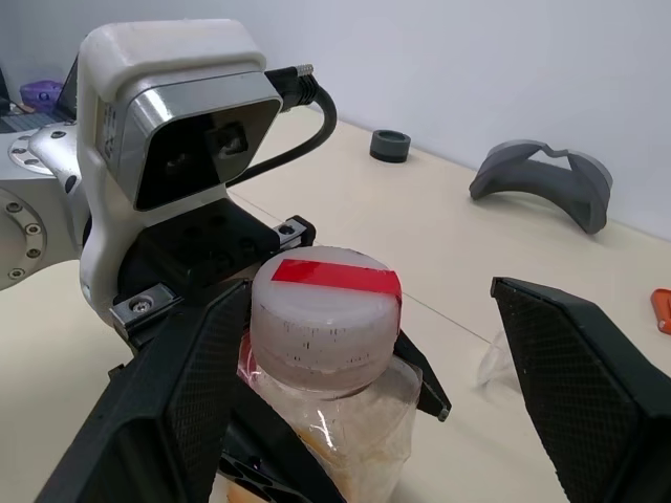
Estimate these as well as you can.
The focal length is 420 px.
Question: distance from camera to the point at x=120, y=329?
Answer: 12.4 centimetres.

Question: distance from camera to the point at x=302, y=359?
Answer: 10.1 centimetres.

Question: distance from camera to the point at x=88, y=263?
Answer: 14.5 centimetres.

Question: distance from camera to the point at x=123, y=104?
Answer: 9.9 centimetres.

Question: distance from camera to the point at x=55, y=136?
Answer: 18.6 centimetres.

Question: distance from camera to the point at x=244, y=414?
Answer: 10.5 centimetres.

